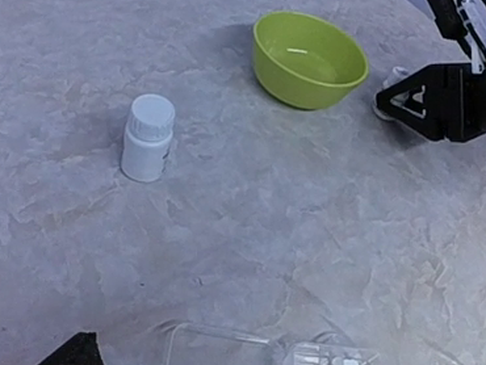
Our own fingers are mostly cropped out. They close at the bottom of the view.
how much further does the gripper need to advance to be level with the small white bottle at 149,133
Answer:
192 mm.
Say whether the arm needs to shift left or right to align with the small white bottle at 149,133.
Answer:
Left.
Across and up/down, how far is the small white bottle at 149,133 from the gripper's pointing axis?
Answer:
92 mm to the left / 39 mm down.
